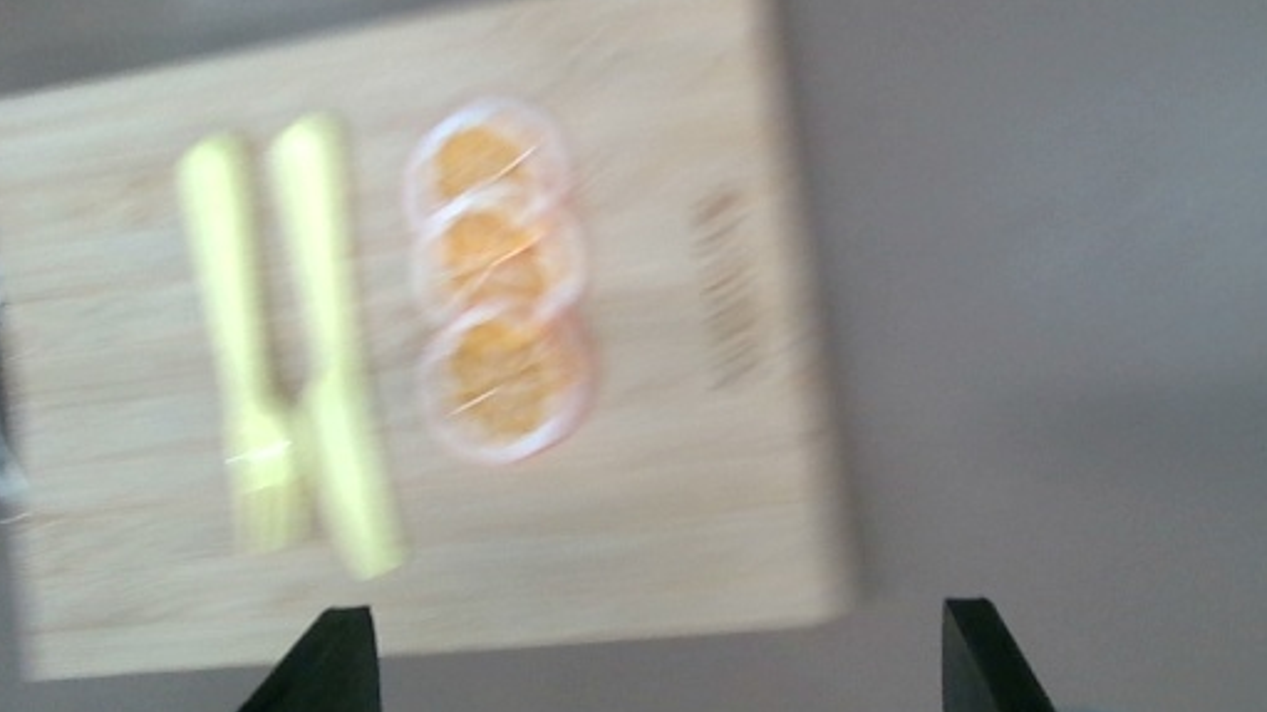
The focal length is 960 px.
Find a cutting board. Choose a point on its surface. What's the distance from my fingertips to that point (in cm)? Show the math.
Where the fingertips would meet: at (662, 619), depth ≈ 16.4 cm
Cutting board: at (683, 514), depth ≈ 34.6 cm
Forward = object depth - fingertip depth = 34.6 - 16.4 = 18.2 cm
Right of the fingertips ≈ -0.4 cm
Down from the fingertips ≈ 2.9 cm
Total distance = sqrt(forward^2 + right^2 + down^2) = sqrt(18.2^2 + (-0.4)^2 + 2.9^2) = 18.4 cm
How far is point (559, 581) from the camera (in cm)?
35.4
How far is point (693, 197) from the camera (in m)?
0.346
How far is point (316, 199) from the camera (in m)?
0.361
